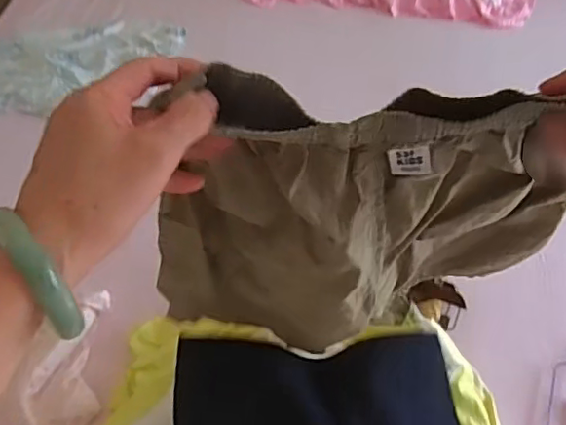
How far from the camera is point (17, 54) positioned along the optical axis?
1.486 metres

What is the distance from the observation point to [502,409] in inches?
35.77

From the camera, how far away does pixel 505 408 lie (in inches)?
35.91

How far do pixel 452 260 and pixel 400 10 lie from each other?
99.7cm

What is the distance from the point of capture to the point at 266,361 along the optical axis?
0.853 metres

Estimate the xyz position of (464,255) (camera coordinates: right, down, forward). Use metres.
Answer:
(0.228, 0.054, 0.720)

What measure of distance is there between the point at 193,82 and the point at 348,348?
2.036 ft

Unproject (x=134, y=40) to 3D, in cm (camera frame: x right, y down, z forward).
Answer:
(-36.9, -43.3, 147.7)

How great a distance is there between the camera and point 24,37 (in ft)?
5.072

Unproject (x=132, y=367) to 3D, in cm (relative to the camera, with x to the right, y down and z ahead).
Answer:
(-23.7, 24.7, 96.6)

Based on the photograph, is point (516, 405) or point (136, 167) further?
point (516, 405)

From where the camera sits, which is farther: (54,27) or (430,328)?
(54,27)

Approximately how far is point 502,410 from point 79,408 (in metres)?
0.664

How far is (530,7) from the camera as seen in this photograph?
4.828 ft

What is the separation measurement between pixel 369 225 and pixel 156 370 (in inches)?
24.81

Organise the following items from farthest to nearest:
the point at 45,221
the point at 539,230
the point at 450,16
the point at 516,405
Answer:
the point at 450,16
the point at 516,405
the point at 539,230
the point at 45,221

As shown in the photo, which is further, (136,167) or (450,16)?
(450,16)

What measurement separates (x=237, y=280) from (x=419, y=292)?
17.38 inches

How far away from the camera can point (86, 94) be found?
29.3 centimetres

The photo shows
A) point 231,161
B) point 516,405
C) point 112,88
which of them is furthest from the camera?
point 516,405

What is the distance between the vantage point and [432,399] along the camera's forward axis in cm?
80.9

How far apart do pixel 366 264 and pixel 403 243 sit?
3.6 cm

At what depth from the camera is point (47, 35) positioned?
5.039ft
